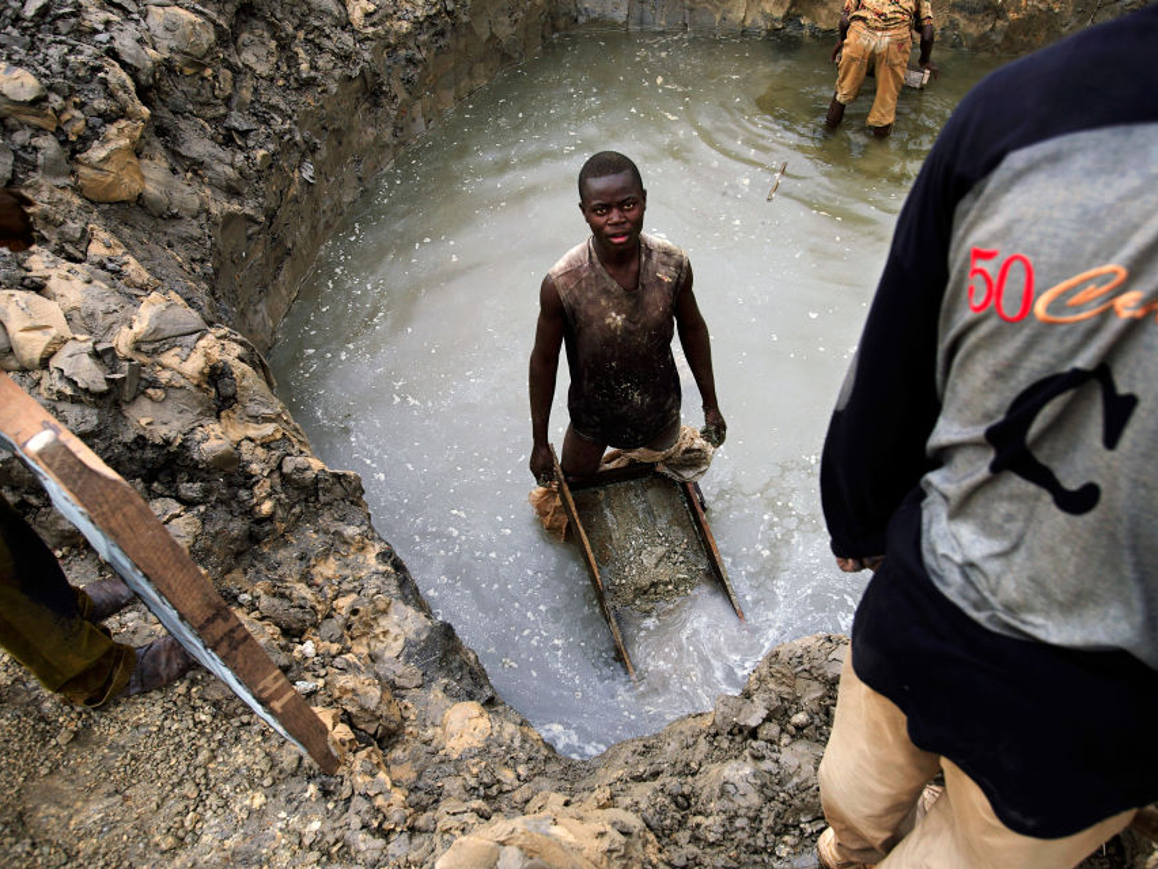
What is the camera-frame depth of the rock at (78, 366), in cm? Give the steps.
Edges: (55, 353), (107, 389)
True size across the view ~ 21.3 cm
Apparent size = sqrt((107 - 55)**2 + (389 - 353)**2) = 63 px
Focal length ~ 840 px
Distance = focal length * true size / apparent size = 840 * 21.3 / 63 = 284.0 cm
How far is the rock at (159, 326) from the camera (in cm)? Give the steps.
Edges: (113, 346), (197, 312)
True size across the view ~ 33.2 cm
Apparent size = sqrt((197 - 113)**2 + (346 - 312)**2) = 91 px
Distance = focal length * true size / apparent size = 840 * 33.2 / 91 = 306.5 cm
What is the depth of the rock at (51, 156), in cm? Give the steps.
Edges: (48, 134), (56, 184)
True size across the view ~ 21.7 cm
Apparent size = sqrt((56 - 48)**2 + (184 - 134)**2) = 51 px
Distance = focal length * true size / apparent size = 840 * 21.7 / 51 = 357.4 cm
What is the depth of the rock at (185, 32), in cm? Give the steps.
Edges: (149, 32), (215, 32)
True size across the view ~ 33.7 cm
Apparent size = 215 - 149 = 66 px
Distance = focal length * true size / apparent size = 840 * 33.7 / 66 = 428.9 cm
